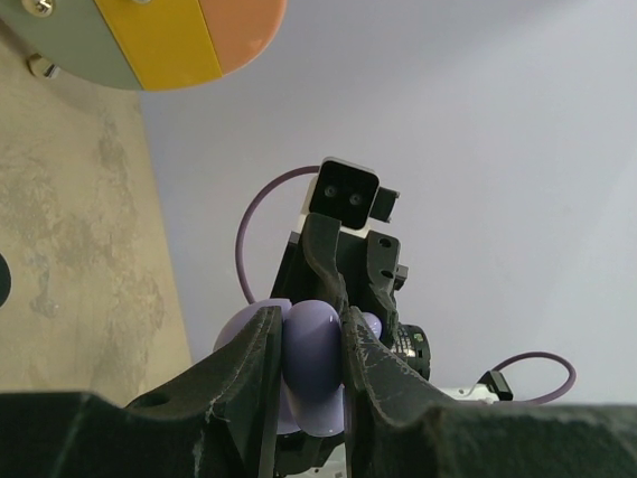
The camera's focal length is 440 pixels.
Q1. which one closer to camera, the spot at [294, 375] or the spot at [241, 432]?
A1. the spot at [241, 432]

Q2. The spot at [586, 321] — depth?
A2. 0.827 metres

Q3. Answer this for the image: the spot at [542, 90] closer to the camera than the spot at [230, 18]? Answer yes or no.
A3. no

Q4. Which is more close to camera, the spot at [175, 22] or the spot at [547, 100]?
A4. the spot at [175, 22]

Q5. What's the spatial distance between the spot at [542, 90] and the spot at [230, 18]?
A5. 0.642 metres

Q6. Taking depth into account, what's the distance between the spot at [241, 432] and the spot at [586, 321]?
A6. 0.932 metres

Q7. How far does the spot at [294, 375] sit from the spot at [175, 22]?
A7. 0.356 metres

